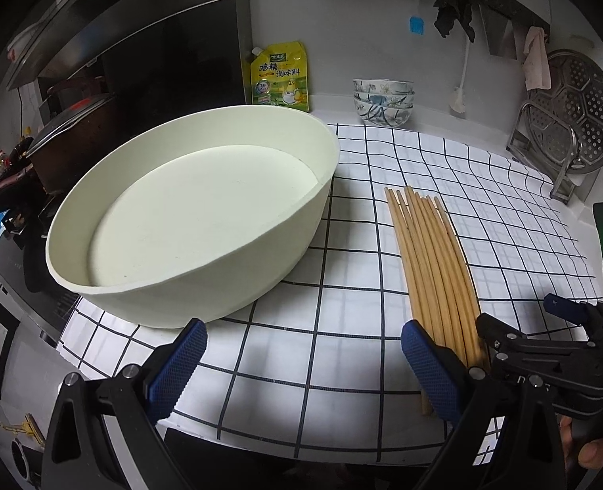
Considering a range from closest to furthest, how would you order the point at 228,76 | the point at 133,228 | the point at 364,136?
the point at 133,228 < the point at 364,136 < the point at 228,76

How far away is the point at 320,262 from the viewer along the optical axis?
0.203m

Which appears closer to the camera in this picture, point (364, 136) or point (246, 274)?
point (246, 274)

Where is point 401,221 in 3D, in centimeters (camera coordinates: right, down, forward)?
(10.1, -2.4, 23.2)

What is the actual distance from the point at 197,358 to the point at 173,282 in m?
0.036

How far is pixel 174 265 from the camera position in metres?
0.174

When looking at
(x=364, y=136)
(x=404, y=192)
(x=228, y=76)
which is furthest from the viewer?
(x=228, y=76)

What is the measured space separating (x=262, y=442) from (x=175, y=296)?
0.097m

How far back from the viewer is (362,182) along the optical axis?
0.285m

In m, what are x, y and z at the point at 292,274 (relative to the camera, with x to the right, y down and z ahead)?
(-0.007, 0.024, 0.196)

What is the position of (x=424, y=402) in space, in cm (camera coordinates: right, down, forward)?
(8.0, 10.2, 11.8)

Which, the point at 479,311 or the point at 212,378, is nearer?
the point at 212,378

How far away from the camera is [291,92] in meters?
0.460

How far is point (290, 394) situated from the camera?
12.8cm

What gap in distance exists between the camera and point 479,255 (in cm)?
20.4

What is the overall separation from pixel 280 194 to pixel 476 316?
21.0 cm

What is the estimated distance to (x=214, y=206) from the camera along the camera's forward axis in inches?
8.74

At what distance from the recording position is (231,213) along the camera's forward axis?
0.213 meters

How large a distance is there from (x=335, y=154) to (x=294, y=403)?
0.170 m

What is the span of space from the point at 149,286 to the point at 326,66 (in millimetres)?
552

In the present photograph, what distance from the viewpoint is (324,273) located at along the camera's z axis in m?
0.195

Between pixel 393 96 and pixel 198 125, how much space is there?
32.0 cm

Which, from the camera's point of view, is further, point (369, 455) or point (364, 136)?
point (364, 136)
